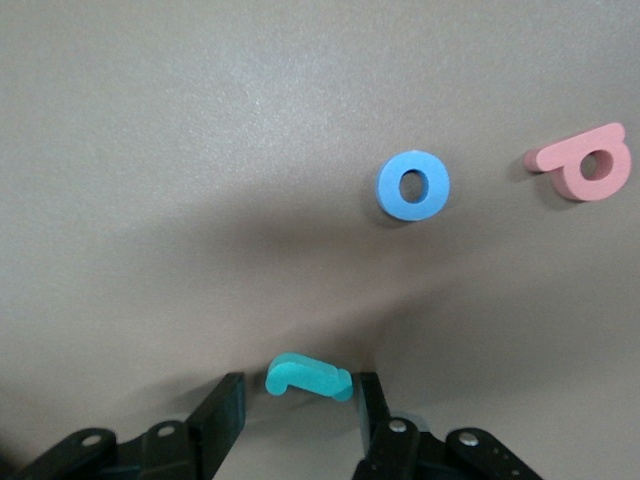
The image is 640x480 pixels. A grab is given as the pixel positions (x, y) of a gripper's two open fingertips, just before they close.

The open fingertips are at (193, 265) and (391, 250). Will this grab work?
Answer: No

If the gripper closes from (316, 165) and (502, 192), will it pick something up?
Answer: Yes

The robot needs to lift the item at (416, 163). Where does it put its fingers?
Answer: [[405, 249], [414, 120]]

